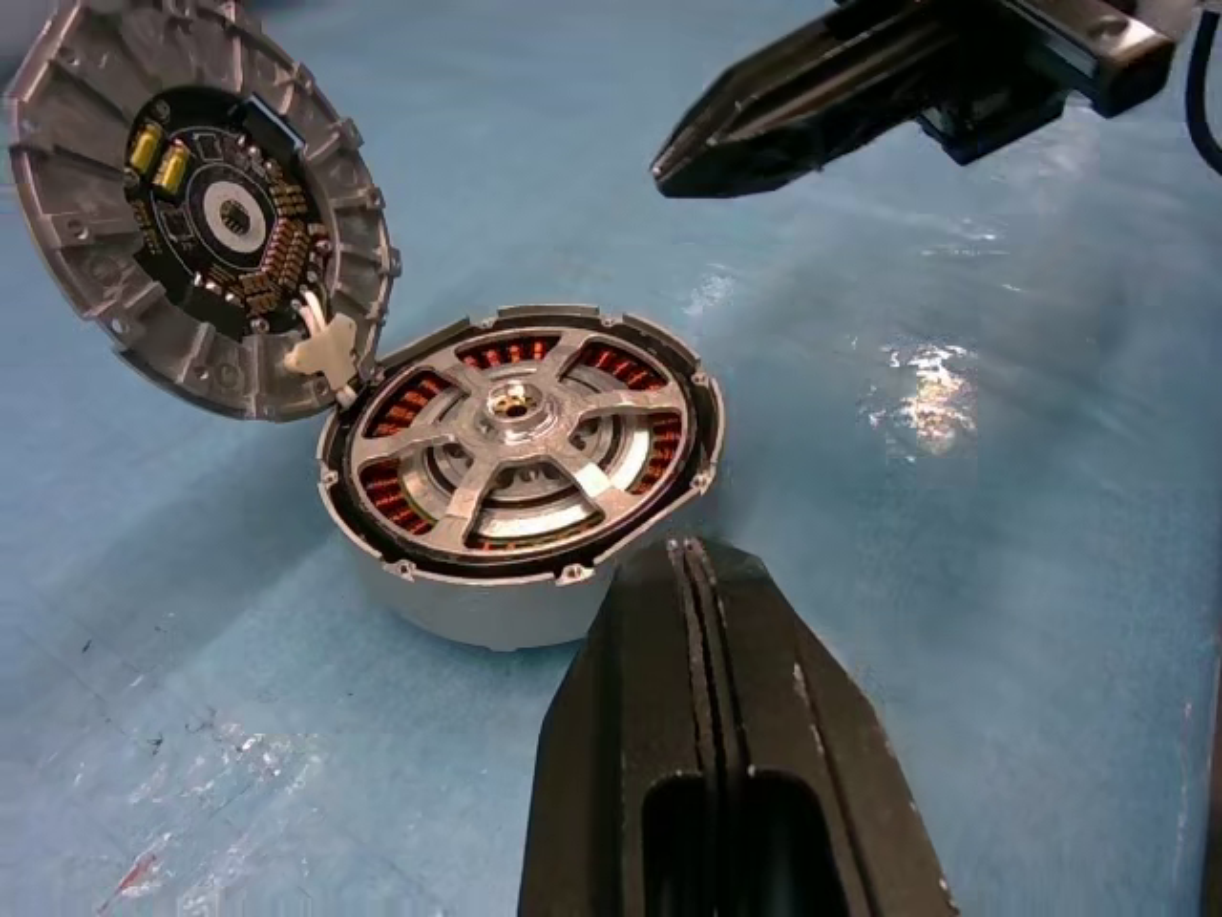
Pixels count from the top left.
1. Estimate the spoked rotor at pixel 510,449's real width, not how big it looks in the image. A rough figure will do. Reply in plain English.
About 0.08 m across.
